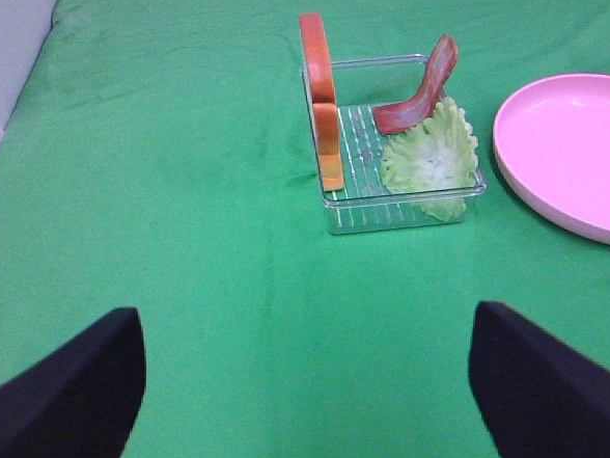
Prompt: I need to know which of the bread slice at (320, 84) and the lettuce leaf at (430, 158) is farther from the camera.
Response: The lettuce leaf sits farther back.

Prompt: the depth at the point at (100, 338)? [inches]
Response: Somewhere near 3.9in.

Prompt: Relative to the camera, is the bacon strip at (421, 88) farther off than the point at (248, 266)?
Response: yes

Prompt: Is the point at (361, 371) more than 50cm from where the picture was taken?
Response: no

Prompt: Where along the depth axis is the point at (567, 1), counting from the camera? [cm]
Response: The point at (567, 1) sits about 67.3cm away.

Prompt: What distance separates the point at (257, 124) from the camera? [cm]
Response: Roughly 53.3cm from the viewpoint.

